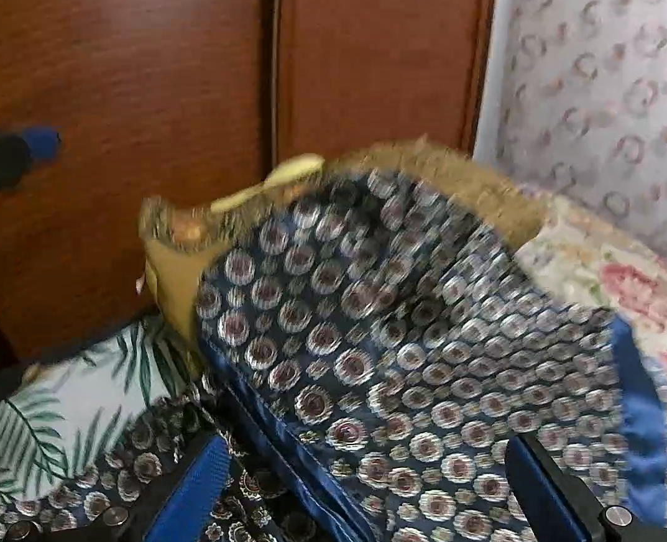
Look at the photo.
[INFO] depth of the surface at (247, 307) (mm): 209
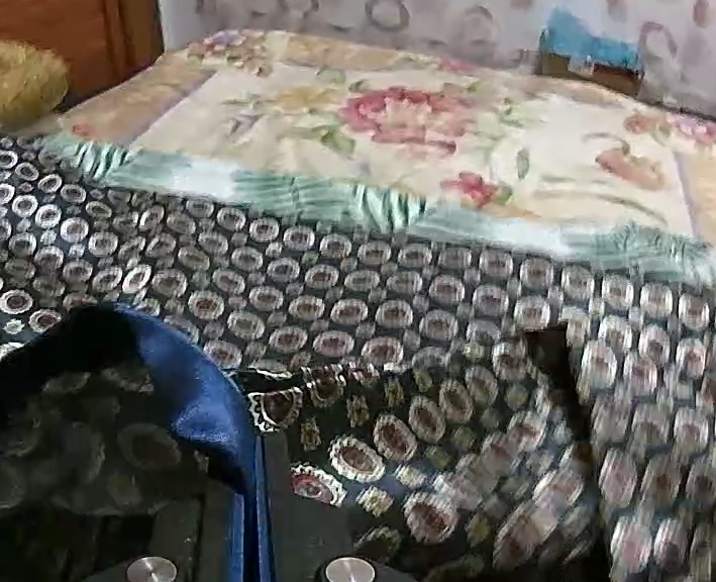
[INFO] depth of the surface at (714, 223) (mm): 921
